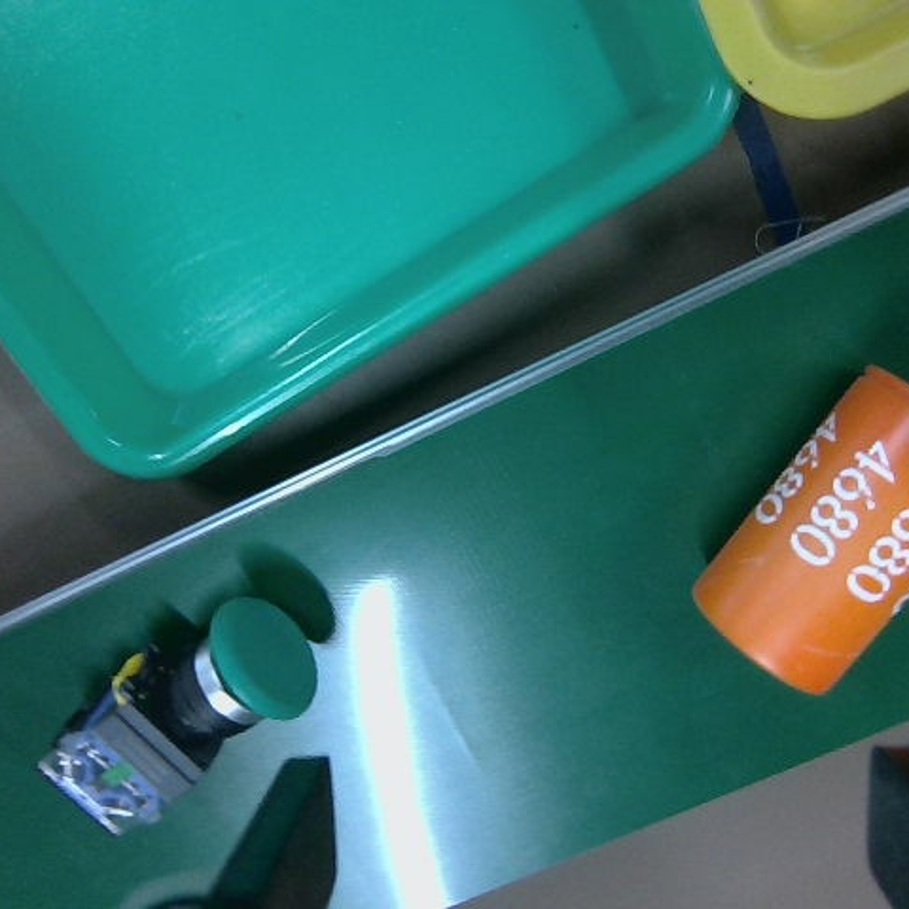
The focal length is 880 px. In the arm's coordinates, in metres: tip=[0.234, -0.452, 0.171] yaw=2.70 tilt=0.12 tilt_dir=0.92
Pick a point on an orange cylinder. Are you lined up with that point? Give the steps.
Orange cylinder: at (894, 478)
Where the gripper would land: (579, 577)
Offset right in the picture ≈ 0.078 m
Offset up in the picture ≈ 0.038 m
Picture right, in the arm's axes = (cos(yaw), sin(yaw)) = (cos(2.70), sin(2.70)) = (-0.904, 0.427)
Picture up, in the arm's axes = (-sin(yaw), cos(yaw)) = (-0.427, -0.904)
Move = offset right × picture right + offset up × picture up = 0.078 × (-0.904, 0.427) + 0.038 × (-0.427, -0.904) = (-0.087, -0.001) m
Goal = tip + move = (0.234, -0.452) + (-0.087, -0.001) = (0.147, -0.453) m
Distance to move = √((-0.087)² + (-0.001)²) = 0.087 m
Lined up (within 0.02 m)? 0.087 ≥ 0.02, so no
